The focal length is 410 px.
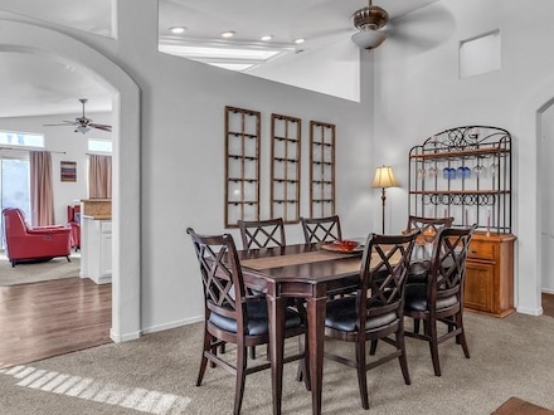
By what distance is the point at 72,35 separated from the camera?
3.21 metres

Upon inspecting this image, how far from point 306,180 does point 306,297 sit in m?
2.74

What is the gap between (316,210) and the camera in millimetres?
4935

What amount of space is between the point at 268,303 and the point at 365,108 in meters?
3.79

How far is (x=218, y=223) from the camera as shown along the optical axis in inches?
160

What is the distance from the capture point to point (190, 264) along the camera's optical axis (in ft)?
12.7

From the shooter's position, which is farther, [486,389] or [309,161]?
[309,161]

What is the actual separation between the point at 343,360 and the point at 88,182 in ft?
29.8

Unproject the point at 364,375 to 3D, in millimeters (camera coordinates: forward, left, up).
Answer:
(2258, -488, -931)

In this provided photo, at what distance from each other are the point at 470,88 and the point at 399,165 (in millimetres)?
1208

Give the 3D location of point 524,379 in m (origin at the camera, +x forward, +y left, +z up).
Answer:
(2.55, -1.58, -1.10)

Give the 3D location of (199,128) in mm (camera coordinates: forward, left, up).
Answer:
(3899, 723, 744)

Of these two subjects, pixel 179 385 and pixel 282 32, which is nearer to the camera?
pixel 179 385

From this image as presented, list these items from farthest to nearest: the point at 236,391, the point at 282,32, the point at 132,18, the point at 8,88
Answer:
the point at 8,88 → the point at 282,32 → the point at 132,18 → the point at 236,391

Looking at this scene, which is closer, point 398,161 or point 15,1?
point 15,1

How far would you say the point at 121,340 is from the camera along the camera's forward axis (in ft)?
11.3

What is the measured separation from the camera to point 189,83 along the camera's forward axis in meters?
3.83

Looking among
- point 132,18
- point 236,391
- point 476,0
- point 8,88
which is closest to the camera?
point 236,391

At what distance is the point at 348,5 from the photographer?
4.33 meters

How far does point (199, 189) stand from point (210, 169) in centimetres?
23

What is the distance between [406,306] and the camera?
2802 mm

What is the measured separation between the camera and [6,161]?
29.2ft

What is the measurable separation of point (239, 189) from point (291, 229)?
0.82 metres
